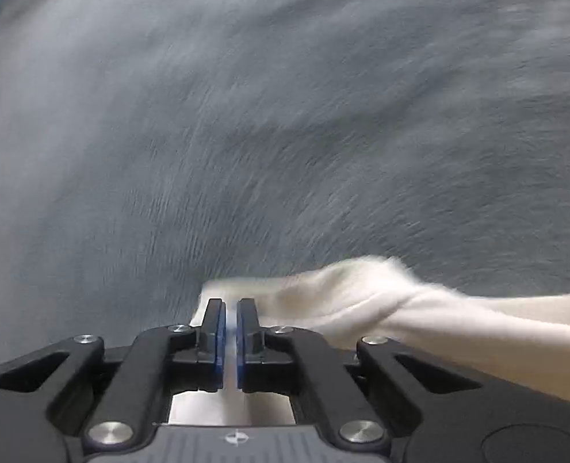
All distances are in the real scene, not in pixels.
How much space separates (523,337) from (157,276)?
0.517 ft

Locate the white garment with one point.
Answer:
(528, 330)

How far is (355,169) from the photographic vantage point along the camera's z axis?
7.37 inches

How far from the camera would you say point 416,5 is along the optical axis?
0.23m

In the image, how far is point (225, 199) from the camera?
0.20 meters

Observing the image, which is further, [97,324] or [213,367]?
[97,324]

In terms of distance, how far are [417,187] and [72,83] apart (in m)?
0.30

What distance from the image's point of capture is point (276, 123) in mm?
216

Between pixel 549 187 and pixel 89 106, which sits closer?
pixel 549 187

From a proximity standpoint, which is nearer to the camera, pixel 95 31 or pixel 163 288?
pixel 163 288

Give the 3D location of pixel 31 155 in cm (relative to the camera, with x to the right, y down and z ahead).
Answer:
(-19.9, -5.8, 29.1)

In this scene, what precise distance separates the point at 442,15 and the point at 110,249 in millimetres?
230

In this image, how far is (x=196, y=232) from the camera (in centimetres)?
20.0

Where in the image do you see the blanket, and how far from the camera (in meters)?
(356, 71), 0.216 meters

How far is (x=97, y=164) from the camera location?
25.2 centimetres

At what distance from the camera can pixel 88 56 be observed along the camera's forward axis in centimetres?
33.6

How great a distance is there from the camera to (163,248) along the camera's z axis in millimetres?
202

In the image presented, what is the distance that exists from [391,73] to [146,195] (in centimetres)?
14.6

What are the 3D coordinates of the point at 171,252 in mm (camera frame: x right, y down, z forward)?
(-54, 10, 200)
